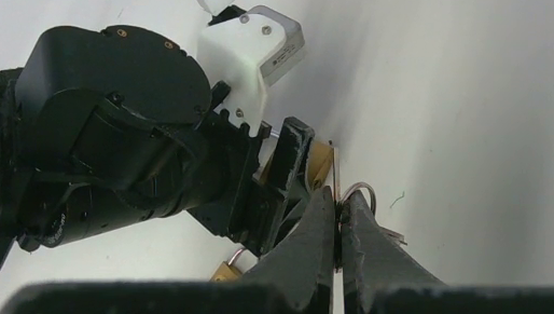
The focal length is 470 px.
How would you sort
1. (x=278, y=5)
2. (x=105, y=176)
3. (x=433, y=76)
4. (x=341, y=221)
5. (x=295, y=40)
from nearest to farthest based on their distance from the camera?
1. (x=341, y=221)
2. (x=105, y=176)
3. (x=295, y=40)
4. (x=433, y=76)
5. (x=278, y=5)

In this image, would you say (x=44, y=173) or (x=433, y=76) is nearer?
(x=44, y=173)

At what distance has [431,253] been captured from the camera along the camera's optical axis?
0.346m

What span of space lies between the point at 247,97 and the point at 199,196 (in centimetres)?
6.8

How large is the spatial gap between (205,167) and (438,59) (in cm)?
23.3

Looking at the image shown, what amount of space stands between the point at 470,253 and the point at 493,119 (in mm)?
109

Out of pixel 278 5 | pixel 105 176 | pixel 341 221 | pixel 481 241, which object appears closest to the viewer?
pixel 341 221

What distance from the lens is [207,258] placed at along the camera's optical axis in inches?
17.20

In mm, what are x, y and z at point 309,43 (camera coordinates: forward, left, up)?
(464, -34, 113)

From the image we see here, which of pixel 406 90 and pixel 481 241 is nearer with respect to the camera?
pixel 481 241

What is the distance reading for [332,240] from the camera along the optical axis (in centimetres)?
10.1

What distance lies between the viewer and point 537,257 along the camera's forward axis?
31.0cm

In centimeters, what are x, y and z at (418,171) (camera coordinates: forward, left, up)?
(37.1, -11.7, -1.2)

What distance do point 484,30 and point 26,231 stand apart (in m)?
0.361

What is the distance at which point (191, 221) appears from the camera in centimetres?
45.8

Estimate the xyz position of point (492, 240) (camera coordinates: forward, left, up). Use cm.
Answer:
(32.8, -16.0, -6.2)

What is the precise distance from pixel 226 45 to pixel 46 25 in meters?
0.499

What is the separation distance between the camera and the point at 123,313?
0.035m

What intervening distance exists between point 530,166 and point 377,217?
0.126 m

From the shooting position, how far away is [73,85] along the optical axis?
189 millimetres

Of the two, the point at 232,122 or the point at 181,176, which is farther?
the point at 232,122

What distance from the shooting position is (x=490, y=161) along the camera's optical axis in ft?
1.136

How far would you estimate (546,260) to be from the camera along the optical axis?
1.006 feet
